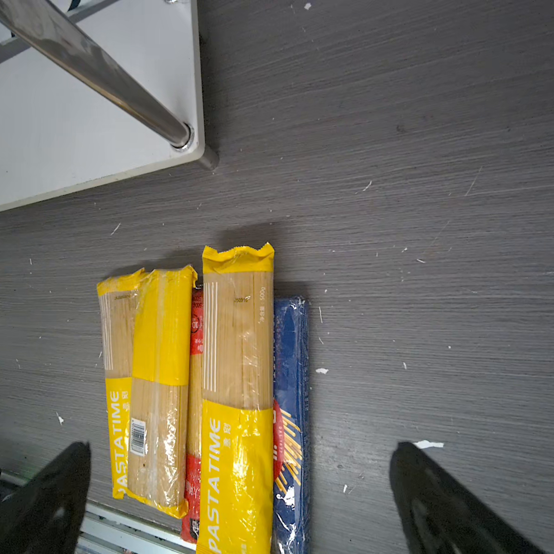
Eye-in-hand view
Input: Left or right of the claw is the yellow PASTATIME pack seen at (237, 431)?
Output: left
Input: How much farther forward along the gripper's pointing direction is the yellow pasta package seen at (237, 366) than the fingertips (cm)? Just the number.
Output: 18.4
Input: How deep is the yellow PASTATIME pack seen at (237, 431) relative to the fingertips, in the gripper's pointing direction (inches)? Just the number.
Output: 6.0
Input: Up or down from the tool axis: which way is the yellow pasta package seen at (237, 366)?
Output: down
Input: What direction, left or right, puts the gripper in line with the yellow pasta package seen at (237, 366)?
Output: left
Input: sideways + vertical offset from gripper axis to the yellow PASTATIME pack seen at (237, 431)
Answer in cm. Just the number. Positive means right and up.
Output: -1.4, -18.0
